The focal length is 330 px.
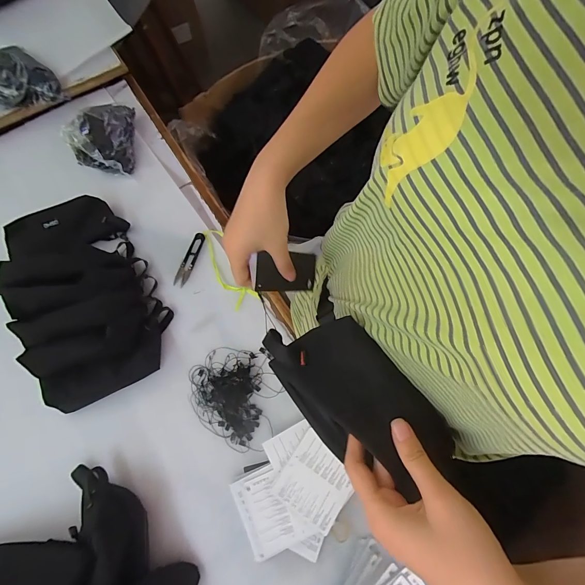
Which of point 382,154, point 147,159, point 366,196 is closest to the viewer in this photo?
point 382,154

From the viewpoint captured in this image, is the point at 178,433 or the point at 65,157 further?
the point at 65,157

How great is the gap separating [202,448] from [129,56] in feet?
4.743

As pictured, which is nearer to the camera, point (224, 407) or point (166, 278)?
point (224, 407)

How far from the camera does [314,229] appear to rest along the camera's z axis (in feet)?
3.610

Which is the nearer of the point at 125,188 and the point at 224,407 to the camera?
the point at 224,407

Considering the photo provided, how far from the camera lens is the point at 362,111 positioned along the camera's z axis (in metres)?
0.350

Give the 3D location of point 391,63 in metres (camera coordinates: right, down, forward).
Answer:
(0.089, -0.204, 0.294)

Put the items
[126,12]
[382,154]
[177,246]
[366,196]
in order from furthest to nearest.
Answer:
[126,12], [177,246], [366,196], [382,154]

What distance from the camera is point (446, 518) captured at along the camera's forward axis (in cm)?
20.5

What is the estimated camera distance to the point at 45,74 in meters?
0.655

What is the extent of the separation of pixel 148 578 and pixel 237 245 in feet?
1.421

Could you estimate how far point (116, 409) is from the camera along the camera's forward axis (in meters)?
0.507

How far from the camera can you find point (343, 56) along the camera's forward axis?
13.21 inches

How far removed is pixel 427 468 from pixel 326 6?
3.892ft

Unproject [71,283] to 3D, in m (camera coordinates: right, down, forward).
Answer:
(-0.330, -0.014, 0.493)

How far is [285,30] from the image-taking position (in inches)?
39.25

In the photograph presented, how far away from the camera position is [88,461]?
487 mm

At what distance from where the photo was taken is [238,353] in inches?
21.04

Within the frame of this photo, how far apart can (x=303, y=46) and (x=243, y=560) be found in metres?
1.247

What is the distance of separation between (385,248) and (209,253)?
398 millimetres

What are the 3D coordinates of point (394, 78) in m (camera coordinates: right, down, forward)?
(0.092, -0.193, 0.297)

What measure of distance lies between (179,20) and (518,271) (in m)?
2.093
